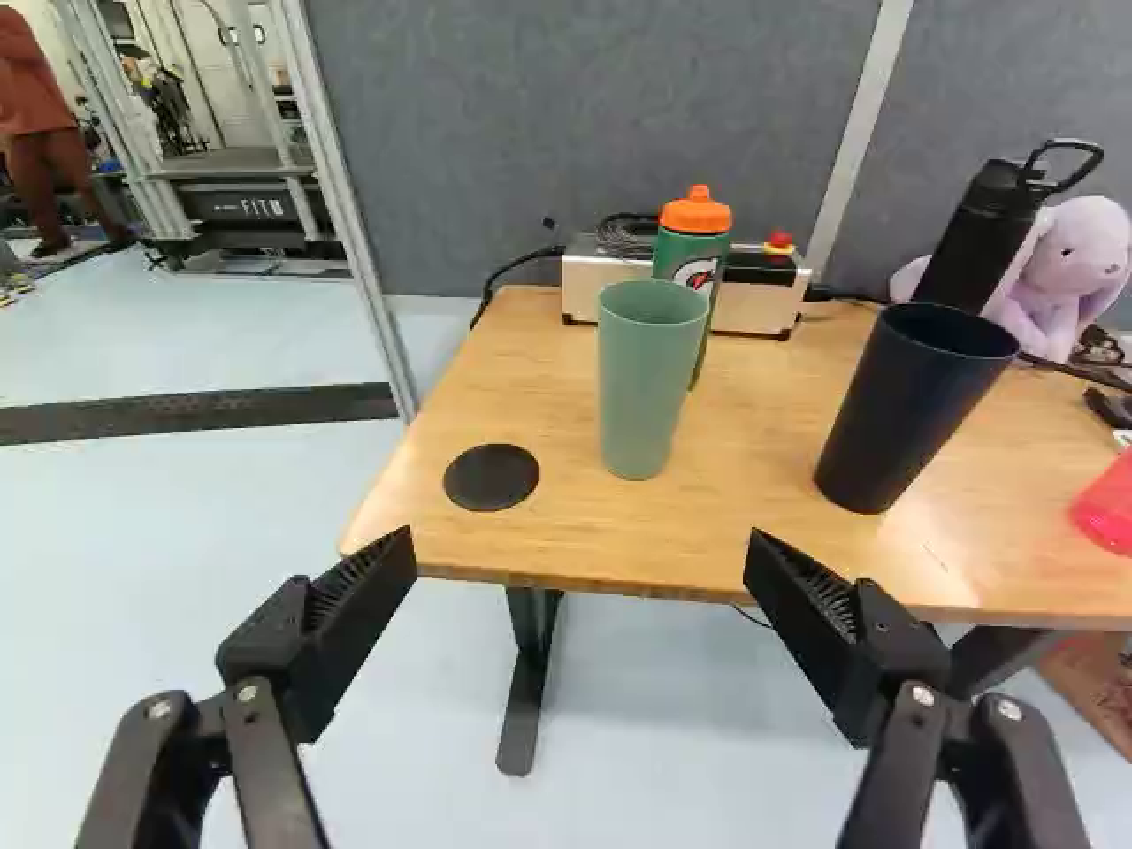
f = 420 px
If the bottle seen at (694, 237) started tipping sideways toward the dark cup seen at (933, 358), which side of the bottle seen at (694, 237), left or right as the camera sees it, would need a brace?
right
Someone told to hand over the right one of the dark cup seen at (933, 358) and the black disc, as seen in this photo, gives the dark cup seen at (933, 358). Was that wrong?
no
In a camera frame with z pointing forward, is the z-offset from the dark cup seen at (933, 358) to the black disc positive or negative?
positive
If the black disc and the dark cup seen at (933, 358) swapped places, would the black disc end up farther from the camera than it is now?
no
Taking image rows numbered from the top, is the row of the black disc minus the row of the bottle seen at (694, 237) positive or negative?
positive
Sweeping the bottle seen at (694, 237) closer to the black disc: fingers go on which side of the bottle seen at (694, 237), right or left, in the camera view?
right
